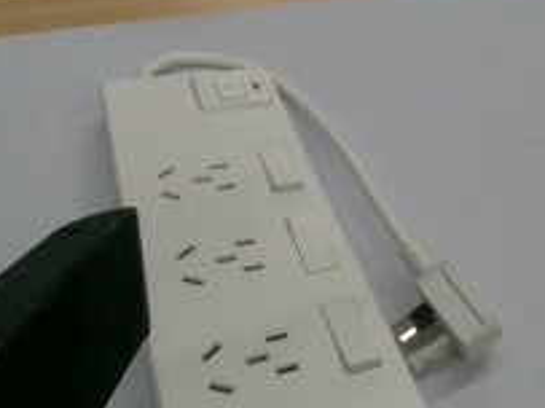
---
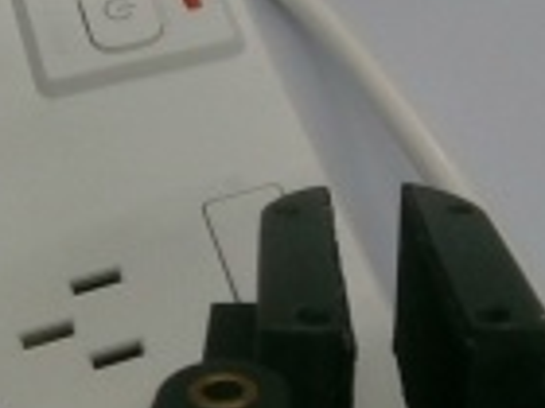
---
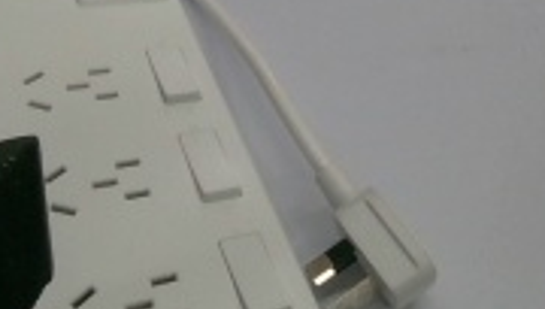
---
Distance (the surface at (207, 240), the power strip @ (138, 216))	23 mm
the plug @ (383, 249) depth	209 mm
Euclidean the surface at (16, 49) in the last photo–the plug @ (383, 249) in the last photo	149 mm
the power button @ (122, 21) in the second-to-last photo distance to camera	157 mm
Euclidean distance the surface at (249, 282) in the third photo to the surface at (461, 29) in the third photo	215 mm
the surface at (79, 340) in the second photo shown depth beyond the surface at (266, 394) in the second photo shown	56 mm
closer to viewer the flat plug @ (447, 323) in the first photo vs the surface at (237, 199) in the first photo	the flat plug @ (447, 323) in the first photo
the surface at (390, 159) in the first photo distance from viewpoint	316 mm
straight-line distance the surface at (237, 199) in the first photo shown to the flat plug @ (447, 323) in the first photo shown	101 mm
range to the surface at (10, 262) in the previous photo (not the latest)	133 mm
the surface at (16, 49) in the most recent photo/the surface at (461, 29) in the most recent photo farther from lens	the surface at (461, 29) in the most recent photo
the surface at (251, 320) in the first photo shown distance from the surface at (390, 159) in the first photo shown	141 mm
